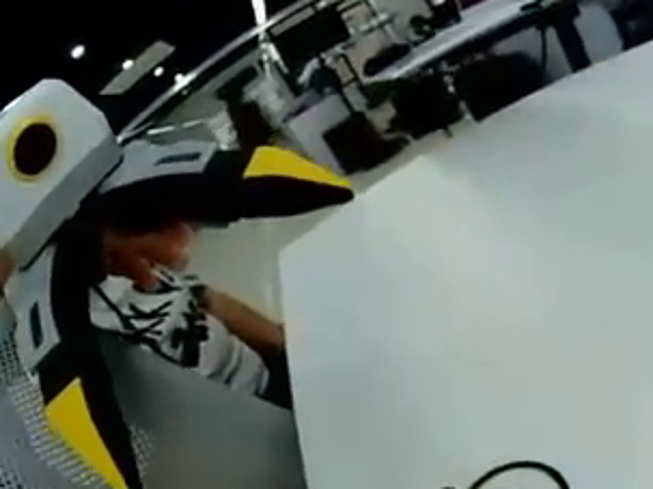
How far is pixel [457, 179] from where the picture was taken?

391 mm

How far is pixel [115, 173] from where the picture was taken?

208 mm

How far is pixel [328, 268] from where the picture was taken?

406 mm

How far is pixel [345, 464] from where the picture was taken?

201 mm

How far is pixel [608, 177] from where the picture was taken?

252 mm

